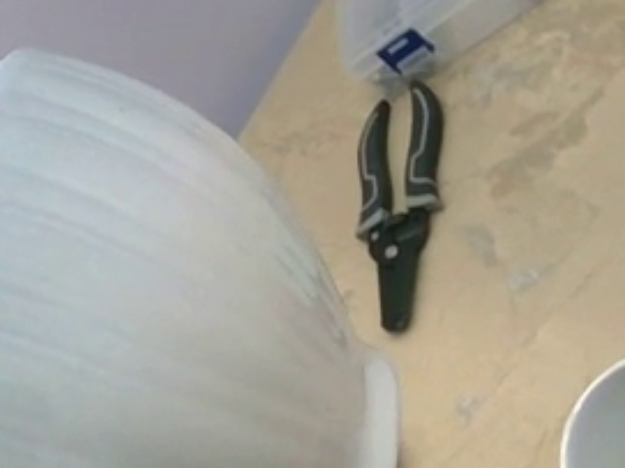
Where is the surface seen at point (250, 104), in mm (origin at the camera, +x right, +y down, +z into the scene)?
(-53, -104, 825)

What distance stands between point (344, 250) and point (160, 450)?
533 mm

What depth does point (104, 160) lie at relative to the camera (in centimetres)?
11.7

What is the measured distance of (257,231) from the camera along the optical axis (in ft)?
0.41

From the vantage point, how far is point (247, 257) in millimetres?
122

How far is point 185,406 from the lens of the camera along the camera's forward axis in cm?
10.8

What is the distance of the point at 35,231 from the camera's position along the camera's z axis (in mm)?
107

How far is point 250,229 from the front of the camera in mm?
125

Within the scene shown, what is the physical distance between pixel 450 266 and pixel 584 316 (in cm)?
9.1

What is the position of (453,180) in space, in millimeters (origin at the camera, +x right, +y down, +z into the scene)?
(76, -29, 604)

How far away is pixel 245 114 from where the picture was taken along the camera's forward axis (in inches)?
32.39

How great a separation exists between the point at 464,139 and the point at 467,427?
0.18 meters

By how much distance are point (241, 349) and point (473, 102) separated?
1.734ft

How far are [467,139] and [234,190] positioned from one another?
49.9cm

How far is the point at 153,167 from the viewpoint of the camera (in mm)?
121

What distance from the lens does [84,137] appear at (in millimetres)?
118

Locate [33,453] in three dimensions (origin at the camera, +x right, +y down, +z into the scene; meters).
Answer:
(-0.029, 0.023, 0.099)
